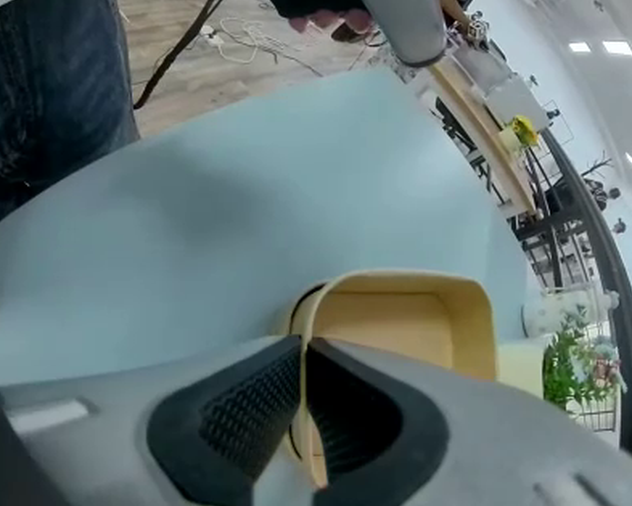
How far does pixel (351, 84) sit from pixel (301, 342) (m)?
0.374
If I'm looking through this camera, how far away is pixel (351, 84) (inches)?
12.6
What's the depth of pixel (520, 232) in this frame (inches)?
39.1
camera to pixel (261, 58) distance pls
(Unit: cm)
139.8
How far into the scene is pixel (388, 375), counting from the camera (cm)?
8.1
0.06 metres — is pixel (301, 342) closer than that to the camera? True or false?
False.
